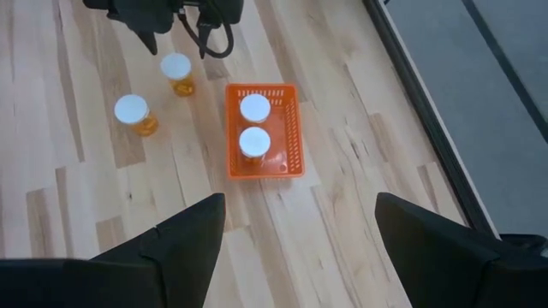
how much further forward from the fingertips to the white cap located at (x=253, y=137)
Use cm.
Roughly 29.2 cm ahead of the tips.

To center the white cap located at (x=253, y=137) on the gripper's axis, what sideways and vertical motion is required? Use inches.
The alignment correction needed for the white cap located at (x=253, y=137) in the gripper frame is 1.6 in to the left and 2.4 in down.

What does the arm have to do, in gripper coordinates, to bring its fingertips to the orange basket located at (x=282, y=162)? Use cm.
It's 0.2 cm to the right, 12.1 cm down and 33.8 cm forward in the gripper's frame.

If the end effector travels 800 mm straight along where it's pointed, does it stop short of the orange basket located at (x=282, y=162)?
no

